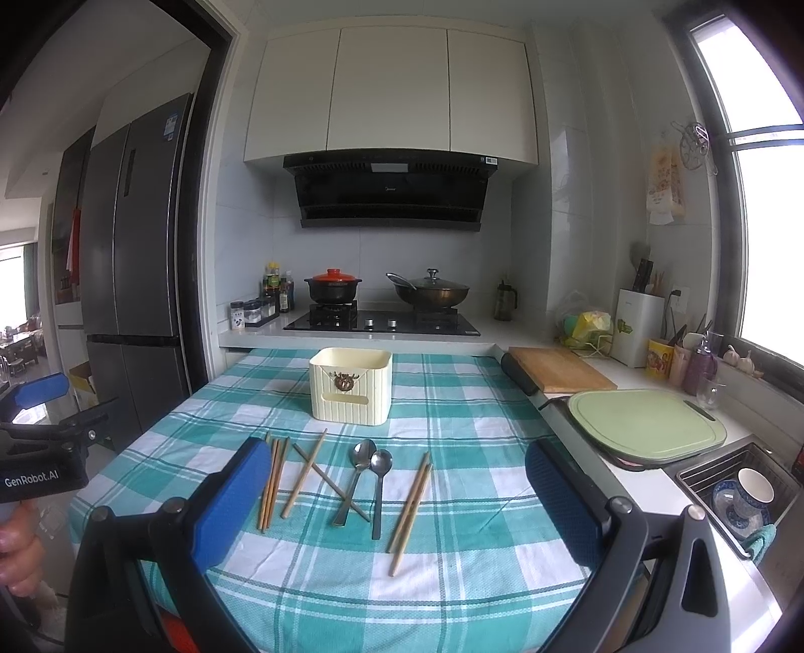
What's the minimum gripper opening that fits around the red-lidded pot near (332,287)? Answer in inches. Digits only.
8.1
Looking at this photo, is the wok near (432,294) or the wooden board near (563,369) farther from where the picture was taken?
wok
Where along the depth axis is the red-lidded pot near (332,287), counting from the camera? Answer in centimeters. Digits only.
124.4
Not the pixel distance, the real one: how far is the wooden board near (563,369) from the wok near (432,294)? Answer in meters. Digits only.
0.611
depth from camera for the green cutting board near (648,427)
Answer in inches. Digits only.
17.2
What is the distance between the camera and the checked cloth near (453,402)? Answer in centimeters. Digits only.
73.6
